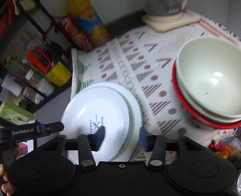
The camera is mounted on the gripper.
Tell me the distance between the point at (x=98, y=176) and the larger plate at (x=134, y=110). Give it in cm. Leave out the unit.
16.3
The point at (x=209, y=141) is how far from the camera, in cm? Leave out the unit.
17.7
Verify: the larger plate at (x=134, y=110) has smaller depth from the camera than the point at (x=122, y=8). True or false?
True.
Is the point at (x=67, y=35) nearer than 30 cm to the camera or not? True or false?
False.
